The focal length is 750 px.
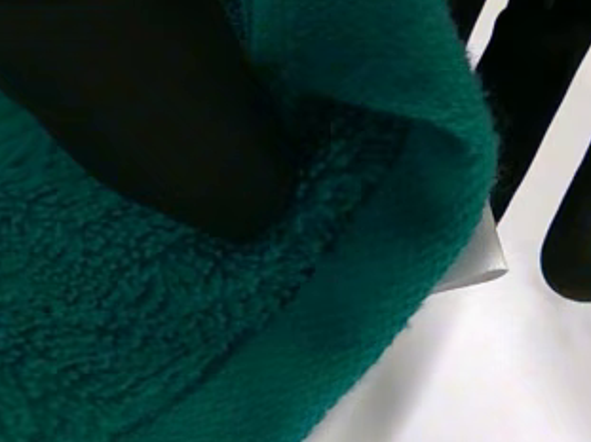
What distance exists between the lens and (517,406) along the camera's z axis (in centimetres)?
23.2

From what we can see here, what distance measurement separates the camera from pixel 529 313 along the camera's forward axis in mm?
266

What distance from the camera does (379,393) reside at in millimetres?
203

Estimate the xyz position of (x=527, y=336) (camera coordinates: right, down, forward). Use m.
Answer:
(0.082, 0.041, 0.257)

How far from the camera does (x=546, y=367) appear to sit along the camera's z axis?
0.831ft

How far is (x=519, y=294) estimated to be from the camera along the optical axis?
26.9 cm

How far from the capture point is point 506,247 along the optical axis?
0.929 feet

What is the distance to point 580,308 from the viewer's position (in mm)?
288

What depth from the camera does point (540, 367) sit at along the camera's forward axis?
0.824 feet

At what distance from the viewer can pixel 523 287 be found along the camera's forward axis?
0.274 m
